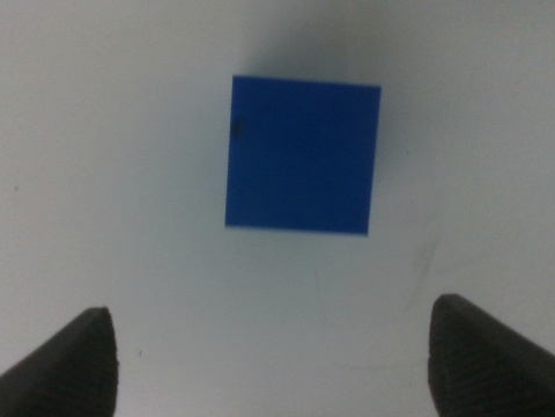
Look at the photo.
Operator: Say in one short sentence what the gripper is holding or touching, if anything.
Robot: The gripper isn't holding anything.
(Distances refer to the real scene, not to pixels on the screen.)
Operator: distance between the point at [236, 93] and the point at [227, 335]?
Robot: 11.4 cm
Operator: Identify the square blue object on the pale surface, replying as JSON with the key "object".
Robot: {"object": "blue block"}
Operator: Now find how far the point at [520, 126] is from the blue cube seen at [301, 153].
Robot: 11.1 cm
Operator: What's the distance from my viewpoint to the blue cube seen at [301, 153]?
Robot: 17.0 cm
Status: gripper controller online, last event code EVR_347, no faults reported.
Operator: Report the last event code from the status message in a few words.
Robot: EVR_347
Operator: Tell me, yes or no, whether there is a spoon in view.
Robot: No, there isn't.
